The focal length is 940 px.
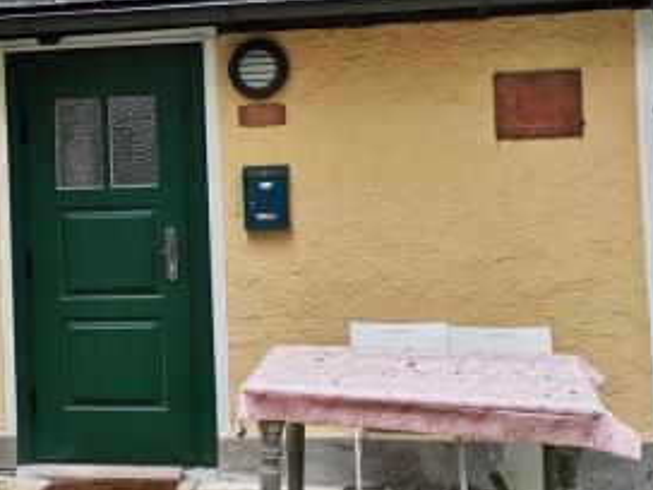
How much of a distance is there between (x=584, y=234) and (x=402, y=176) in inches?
37.8

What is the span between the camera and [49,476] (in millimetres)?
5388

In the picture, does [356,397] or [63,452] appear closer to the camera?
[356,397]

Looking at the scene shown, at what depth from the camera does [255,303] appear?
5213 millimetres

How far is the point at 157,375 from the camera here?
17.6ft

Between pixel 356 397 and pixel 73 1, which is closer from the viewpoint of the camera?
pixel 356 397

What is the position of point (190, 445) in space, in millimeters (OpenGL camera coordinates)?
(-774, -1118, -5394)

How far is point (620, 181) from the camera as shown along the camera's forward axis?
501cm

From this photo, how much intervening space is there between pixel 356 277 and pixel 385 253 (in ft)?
0.66

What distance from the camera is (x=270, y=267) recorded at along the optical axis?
5.19m

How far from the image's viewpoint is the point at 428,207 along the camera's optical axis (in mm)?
5112

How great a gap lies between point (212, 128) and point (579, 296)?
2.11m

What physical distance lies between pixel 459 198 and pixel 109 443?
241cm

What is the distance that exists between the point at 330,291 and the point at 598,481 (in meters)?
1.63

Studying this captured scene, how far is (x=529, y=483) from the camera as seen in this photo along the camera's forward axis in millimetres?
5068

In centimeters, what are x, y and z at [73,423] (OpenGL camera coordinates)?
(-147, -103, -543)

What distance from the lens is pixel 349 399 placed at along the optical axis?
12.9 feet

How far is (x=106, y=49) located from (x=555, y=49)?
2.44m

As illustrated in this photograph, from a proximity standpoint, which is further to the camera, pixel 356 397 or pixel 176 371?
pixel 176 371

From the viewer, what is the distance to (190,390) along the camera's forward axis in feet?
17.6

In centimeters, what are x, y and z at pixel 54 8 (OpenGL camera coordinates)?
(-141, 122, -463)
